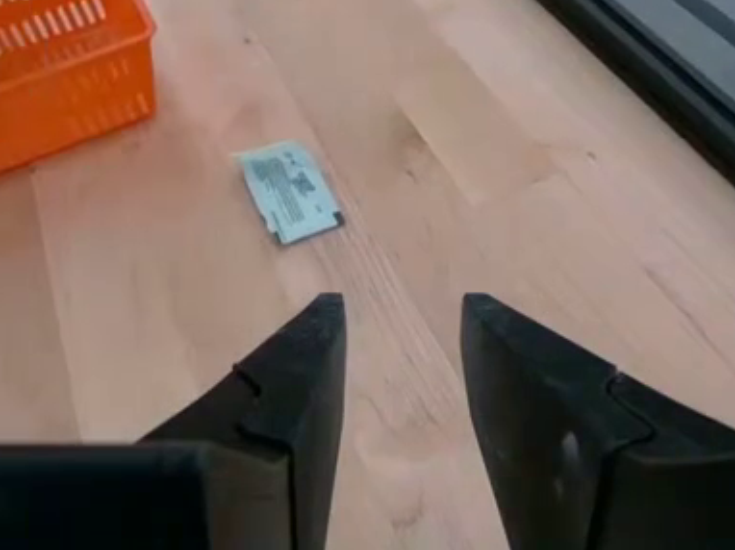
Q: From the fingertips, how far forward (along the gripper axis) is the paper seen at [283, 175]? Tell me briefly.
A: Approx. 0.193m.
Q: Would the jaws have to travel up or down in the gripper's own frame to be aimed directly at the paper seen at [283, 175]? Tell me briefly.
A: It's down.
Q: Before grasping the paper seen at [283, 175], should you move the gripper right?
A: no
